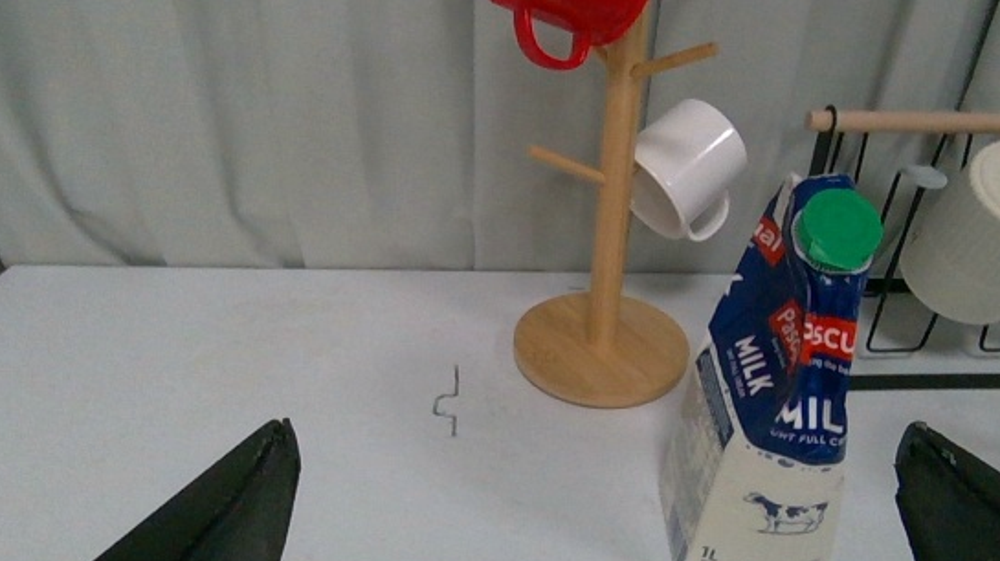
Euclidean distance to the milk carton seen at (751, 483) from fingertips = 9.5 in.
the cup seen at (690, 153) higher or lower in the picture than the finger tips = Higher.
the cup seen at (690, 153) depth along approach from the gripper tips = 14.1 in.
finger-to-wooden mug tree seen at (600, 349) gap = 16.5 in.
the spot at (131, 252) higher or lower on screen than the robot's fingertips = Higher.
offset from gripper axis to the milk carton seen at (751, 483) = 3.6 in right and 6.5 in down.
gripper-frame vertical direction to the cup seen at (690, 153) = Down.
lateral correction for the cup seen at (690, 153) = 4.0 in right.
